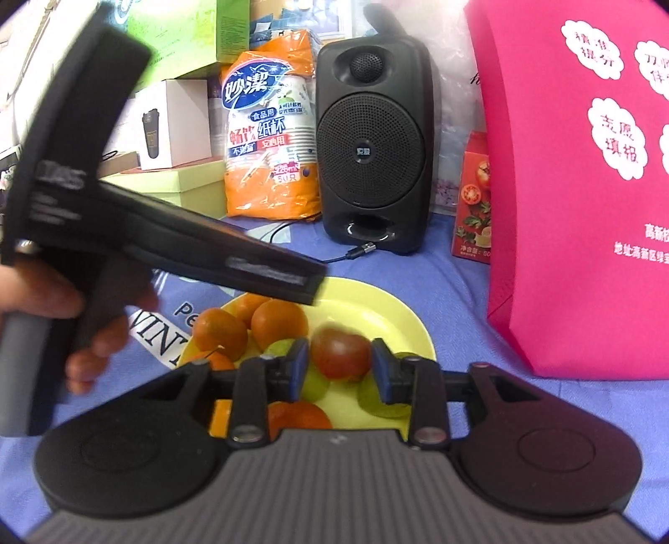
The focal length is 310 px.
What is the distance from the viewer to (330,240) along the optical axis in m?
0.37

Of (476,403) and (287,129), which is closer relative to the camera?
(476,403)

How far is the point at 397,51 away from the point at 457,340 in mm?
261

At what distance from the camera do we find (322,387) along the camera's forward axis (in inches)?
7.26

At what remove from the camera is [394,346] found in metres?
0.22

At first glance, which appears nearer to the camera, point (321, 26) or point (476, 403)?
point (476, 403)

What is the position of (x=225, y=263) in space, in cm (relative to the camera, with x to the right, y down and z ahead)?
(-4.4, -0.3, 11.6)

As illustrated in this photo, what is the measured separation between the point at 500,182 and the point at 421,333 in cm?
12.9

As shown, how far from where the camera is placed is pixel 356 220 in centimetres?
34.6

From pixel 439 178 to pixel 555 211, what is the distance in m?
0.26

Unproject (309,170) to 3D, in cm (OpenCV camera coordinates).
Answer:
(-3.7, -13.2, 39.5)

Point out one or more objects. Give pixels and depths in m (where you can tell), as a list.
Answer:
- plate (375, 301): 0.253 m
- blurred red-green tomato (341, 352)

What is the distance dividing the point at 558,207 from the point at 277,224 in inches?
13.37

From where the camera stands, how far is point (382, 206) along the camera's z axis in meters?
0.31

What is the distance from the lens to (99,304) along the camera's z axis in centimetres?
10.8

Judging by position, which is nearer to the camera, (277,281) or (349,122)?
(277,281)

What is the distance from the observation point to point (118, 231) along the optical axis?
3.47 inches

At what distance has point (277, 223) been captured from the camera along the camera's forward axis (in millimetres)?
419
